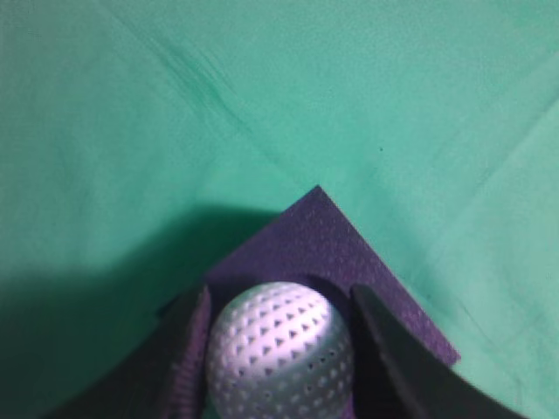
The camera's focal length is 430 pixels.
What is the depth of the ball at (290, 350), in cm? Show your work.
Actual span ≈ 3.4 cm
Edges: (208, 350), (352, 350)
Span in the image = 352 - 208 = 144 px
Depth = focal length × actual span / span in the image = 430 × 3.4 / 144 = 10.2 cm
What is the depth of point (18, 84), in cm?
30.1
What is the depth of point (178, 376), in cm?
7.5
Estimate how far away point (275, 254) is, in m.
0.169
